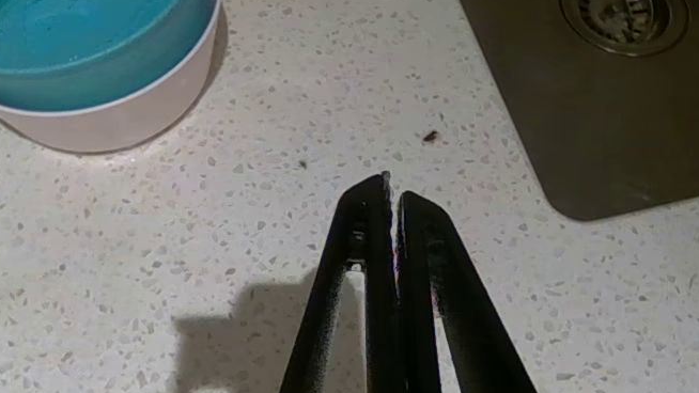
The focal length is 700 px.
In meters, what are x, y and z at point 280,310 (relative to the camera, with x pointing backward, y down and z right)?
(-0.272, 0.045, -0.027)

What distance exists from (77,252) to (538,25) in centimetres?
49.9

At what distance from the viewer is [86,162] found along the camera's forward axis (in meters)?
0.300

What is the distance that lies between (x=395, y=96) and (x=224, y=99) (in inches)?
3.07

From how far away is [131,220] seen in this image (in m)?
0.288

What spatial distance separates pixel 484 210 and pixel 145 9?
0.178m

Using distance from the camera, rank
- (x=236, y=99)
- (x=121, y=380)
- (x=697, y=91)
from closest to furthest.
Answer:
(x=121, y=380) < (x=236, y=99) < (x=697, y=91)

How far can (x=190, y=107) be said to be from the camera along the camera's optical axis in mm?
315

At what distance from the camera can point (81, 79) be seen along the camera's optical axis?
0.823 ft

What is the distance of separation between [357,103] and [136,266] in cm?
12.2

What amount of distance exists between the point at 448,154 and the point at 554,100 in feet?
1.118

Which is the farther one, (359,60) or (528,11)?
(528,11)

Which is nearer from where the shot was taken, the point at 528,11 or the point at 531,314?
the point at 531,314

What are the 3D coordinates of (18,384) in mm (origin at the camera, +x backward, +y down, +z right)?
(-255, 71, -125)

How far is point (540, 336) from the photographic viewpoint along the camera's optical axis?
27.0 centimetres

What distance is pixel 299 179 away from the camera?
0.299m

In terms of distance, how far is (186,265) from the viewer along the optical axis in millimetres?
279

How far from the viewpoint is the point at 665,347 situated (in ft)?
0.886

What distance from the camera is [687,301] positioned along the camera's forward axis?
0.280 metres

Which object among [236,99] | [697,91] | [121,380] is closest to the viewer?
[121,380]

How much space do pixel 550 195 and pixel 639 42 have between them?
40.9 centimetres

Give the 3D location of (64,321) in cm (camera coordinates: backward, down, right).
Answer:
(-26.7, 4.9, -11.1)

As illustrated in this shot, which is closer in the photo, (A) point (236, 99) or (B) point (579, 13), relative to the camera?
(A) point (236, 99)
